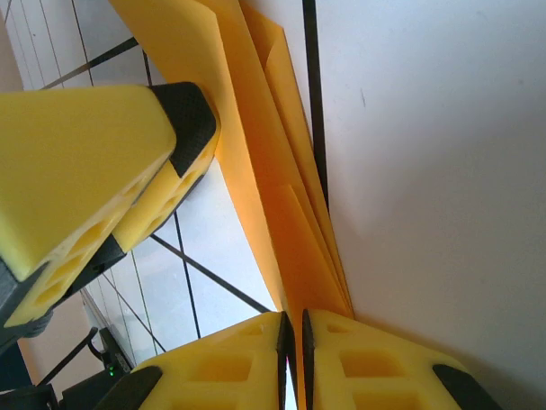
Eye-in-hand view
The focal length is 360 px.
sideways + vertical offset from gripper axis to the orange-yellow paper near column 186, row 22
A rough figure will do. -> left by 1 inch, then up by 3 inches
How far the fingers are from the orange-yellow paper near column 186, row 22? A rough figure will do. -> approx 3 inches
